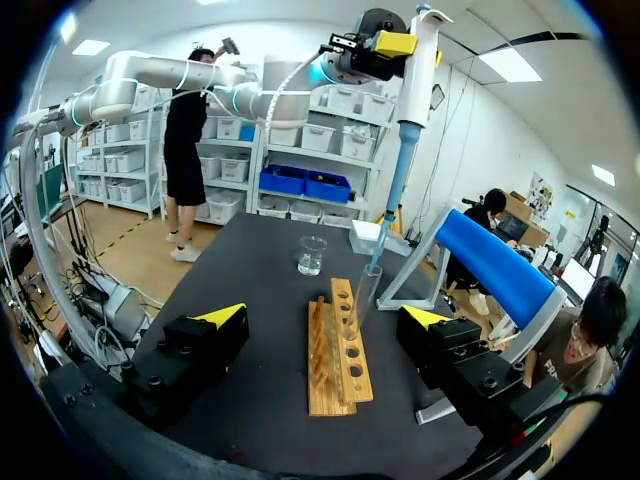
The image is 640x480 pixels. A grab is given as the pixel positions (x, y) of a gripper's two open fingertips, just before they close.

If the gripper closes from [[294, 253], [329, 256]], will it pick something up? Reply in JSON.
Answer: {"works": true}

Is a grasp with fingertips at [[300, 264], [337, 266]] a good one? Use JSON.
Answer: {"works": false, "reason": "misses"}

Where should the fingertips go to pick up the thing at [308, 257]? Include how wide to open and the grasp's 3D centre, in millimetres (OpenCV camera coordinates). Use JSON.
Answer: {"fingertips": [[294, 250], [328, 256]], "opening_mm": 86, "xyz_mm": [-32, 48, 527]}

